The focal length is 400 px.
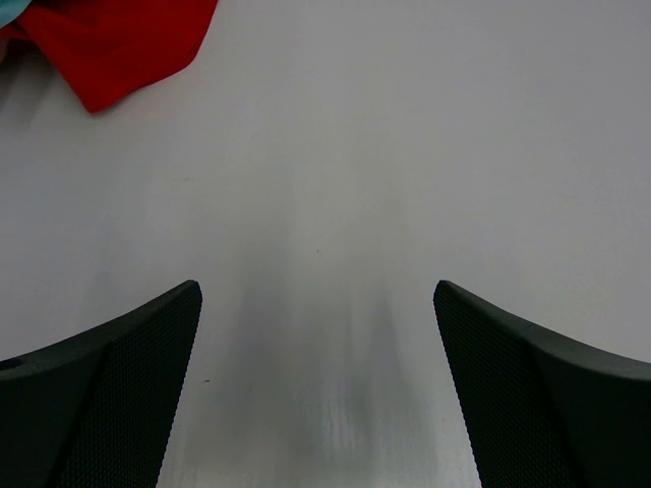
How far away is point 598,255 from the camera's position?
0.225 metres

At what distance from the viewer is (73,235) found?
20.5 centimetres

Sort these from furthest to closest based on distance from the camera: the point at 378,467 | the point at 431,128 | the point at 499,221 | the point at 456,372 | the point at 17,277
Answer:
the point at 431,128 > the point at 499,221 > the point at 17,277 > the point at 378,467 > the point at 456,372

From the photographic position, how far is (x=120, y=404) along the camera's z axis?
9.3 centimetres

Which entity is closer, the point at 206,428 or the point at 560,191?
the point at 206,428

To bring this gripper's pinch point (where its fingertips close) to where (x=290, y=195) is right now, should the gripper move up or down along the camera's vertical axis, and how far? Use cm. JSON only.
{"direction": "up", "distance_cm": 4.7}

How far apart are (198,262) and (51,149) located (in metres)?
0.113

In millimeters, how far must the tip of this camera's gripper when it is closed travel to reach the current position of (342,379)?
59

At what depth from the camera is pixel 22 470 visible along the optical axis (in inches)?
2.60

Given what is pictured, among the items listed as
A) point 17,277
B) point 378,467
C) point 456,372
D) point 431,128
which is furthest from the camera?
point 431,128

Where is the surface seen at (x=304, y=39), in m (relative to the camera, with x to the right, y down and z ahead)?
(-0.015, -0.146, 0.279)

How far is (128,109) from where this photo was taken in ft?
0.792

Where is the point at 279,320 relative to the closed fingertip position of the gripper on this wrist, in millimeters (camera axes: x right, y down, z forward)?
(-20, 18, 47)

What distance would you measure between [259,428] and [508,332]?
0.123m

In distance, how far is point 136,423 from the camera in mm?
101

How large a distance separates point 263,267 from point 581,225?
186 mm

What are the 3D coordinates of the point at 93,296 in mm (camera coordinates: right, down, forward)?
(-114, 24, 193)

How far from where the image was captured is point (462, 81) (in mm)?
274

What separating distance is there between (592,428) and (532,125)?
0.243 meters

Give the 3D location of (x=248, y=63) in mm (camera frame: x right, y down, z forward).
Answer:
(-52, -122, 265)

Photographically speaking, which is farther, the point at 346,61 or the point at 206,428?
the point at 346,61

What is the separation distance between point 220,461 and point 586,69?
0.346 m

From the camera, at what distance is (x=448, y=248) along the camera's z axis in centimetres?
22.0

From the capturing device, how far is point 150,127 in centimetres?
23.7

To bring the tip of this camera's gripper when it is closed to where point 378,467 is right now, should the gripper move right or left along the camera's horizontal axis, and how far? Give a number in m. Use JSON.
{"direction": "right", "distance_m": 0.026}

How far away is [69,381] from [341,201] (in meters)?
0.170
